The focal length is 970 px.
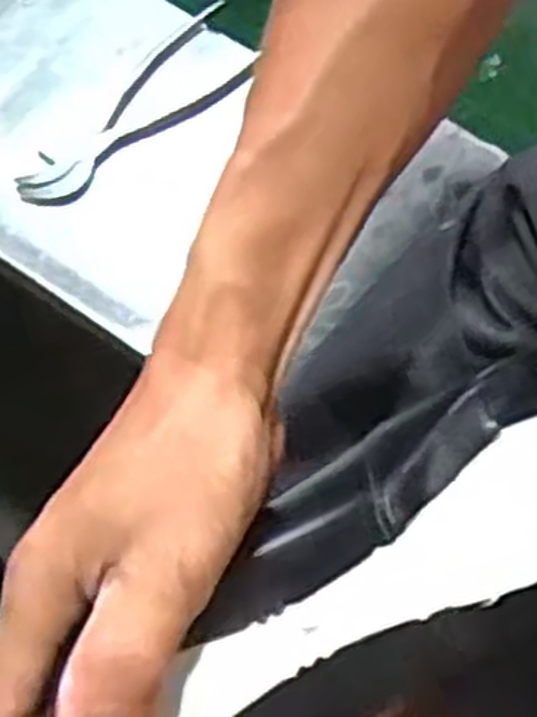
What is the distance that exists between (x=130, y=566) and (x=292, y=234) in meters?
0.121

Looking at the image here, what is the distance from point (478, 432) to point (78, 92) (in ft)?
1.376

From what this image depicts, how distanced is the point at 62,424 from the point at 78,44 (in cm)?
88.7

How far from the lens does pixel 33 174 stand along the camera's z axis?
25.48 inches

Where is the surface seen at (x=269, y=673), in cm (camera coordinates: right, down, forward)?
(0.1, 9.7, 31.6)

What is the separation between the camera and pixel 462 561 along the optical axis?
1.167ft

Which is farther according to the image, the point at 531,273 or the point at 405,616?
the point at 531,273

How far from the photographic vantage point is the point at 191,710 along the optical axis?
30.3 cm

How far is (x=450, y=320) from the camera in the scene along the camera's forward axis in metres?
0.446

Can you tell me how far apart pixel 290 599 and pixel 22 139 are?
0.430 m

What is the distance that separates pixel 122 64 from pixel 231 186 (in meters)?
0.378

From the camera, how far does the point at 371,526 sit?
34.8cm

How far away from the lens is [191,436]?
311 mm

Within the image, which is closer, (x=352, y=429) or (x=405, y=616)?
(x=405, y=616)

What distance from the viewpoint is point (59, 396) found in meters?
1.467

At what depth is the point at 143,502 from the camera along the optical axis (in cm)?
30.3

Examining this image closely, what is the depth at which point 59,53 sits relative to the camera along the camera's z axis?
671mm

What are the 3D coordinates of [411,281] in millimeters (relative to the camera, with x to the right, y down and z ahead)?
(69, -38, 466)

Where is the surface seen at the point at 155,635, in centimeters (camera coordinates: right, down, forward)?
(-3.1, 7.7, 28.6)
